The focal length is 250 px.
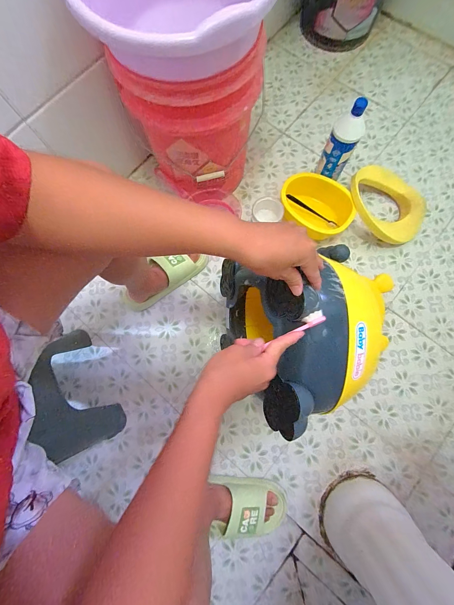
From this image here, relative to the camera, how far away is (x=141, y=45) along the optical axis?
360mm

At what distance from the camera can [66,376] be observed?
2.341 feet

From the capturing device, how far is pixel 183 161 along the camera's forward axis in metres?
0.624

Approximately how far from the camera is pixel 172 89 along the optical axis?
44.4cm

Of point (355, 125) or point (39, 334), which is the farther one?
point (355, 125)

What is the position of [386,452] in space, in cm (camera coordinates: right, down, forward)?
(42.0, 39.4, 65.2)

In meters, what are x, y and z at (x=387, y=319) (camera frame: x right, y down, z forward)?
(0.470, 0.050, 0.727)

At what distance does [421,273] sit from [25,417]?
985 millimetres

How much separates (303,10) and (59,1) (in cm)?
87.6

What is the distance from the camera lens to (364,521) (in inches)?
20.78

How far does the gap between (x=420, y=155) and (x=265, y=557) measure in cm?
127.8

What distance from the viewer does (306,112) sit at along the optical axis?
34.59 inches

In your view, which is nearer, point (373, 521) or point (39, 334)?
point (39, 334)

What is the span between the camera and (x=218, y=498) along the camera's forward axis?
0.581 metres

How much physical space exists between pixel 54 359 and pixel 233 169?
0.752m

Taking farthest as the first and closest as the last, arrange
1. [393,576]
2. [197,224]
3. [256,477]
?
[256,477]
[393,576]
[197,224]

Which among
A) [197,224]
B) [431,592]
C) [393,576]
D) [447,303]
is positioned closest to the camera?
[197,224]

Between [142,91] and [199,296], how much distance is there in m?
0.477

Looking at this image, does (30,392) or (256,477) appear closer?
(30,392)

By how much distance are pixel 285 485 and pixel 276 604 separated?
26.1 cm

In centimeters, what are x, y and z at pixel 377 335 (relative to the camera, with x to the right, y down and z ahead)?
(27.0, 6.0, 44.6)

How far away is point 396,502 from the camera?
1.860ft

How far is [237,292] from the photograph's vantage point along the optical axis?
1.868ft
